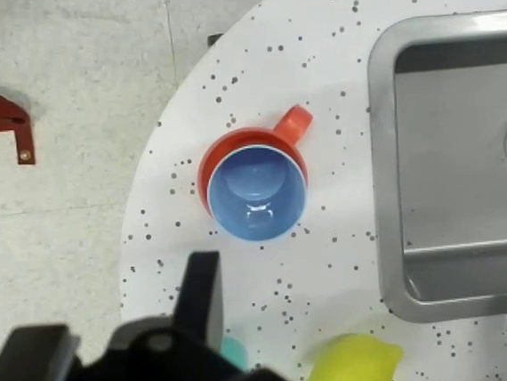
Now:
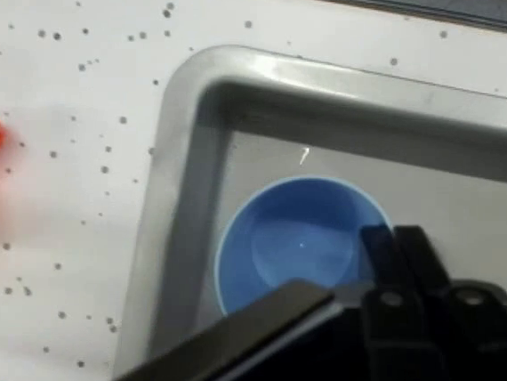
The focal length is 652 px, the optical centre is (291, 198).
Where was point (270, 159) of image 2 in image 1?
[422, 87]
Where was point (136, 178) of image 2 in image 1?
[362, 131]
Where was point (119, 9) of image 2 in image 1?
[320, 16]
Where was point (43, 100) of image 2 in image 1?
[282, 96]
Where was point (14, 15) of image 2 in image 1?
[246, 42]
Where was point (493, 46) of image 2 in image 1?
out of view
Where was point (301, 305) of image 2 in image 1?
on the gripper
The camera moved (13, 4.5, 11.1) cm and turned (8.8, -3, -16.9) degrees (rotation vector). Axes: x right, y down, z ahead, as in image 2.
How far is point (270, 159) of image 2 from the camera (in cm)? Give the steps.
In image 1: (422, 87)
Lens distortion: small
With the camera's turn undone = (422, 87) rotated by (-8.8, 3, 16.9) degrees = (468, 234)
Parallax in x = 468 - 270 = 198 px
Pixels from centre = 468 - 291 = 177 px
Depth = (focal length * move right - pixels from centre * move ahead) / parallax = (652 * 13 - 177 * 11.1) / 198 = (8476 - 1964.7) / 198 = 6511.3 / 198 = 32.9 cm
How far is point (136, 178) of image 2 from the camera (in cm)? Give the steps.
In image 1: (362, 131)
Lens distortion: small
With the camera's turn undone = (362, 131) rotated by (-8.8, 3, 16.9) degrees = (398, 259)
Parallax in x = 398 - 136 = 262 px
Pixels from centre = 398 - 291 = 107 px
Depth = (focal length * move right - pixels from centre * move ahead) / parallax = (652 * 13 - 107 * 11.1) / 262 = (8476 - 1187.7) / 262 = 7288.3 / 262 = 27.8 cm
